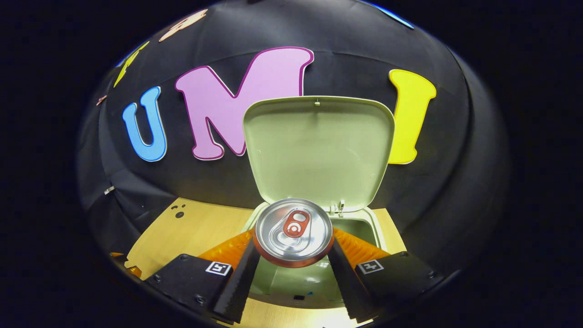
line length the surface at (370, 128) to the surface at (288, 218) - 14 centimetres
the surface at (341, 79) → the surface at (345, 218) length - 29 centimetres
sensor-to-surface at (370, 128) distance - 15 centimetres
